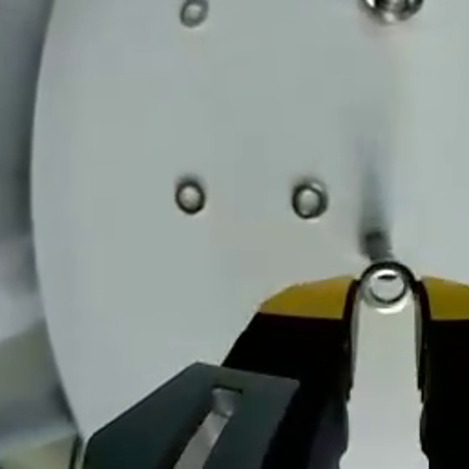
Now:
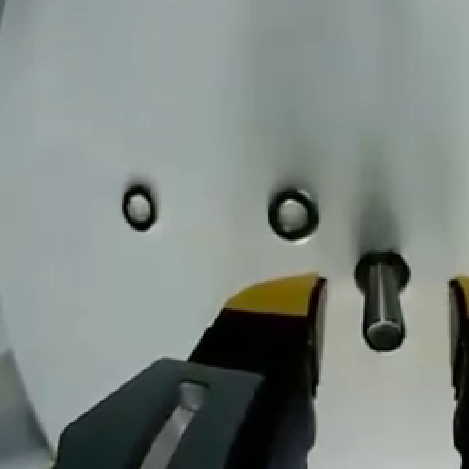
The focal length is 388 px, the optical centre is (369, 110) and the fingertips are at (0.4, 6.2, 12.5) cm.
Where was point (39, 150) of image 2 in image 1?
[91, 150]
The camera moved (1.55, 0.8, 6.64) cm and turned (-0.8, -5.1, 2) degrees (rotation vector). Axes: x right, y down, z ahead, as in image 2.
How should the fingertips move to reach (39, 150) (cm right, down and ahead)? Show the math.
Match in image 1: (91, 150)
Lens distortion: too large to triangulate
Depth ≈ 14.3 cm
Right of the camera ≈ -16.8 cm
Down from the camera ≈ 2.0 cm
From the fingertips = (right, down, depth) - fingertips = (-16.8, 2.0, 14.3) - (0.4, 6.2, 12.5) = (-17.2, -4.2, 1.8) cm
Between the fingers? no
